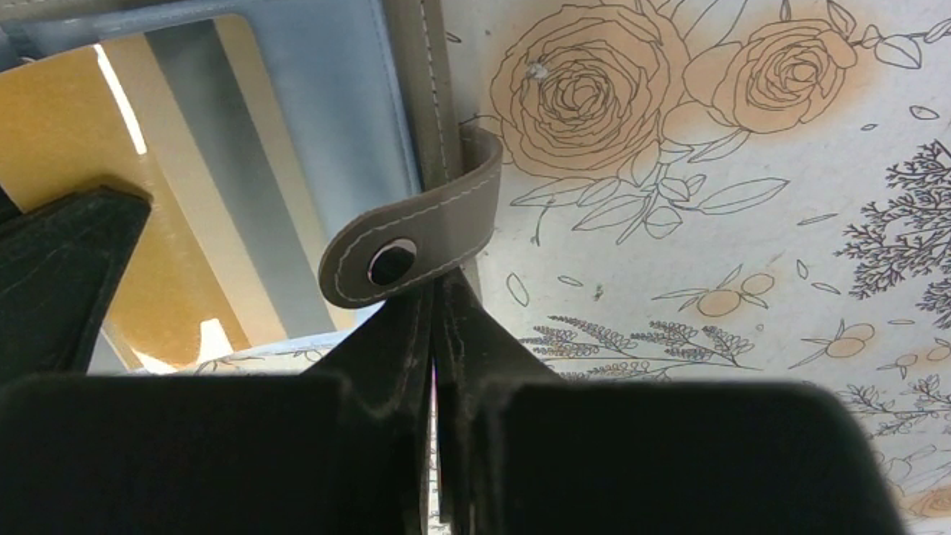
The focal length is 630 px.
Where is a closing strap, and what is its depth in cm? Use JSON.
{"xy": [412, 238], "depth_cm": 11.0}
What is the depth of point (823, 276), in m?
0.163
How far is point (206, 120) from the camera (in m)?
0.121
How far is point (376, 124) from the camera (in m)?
0.126
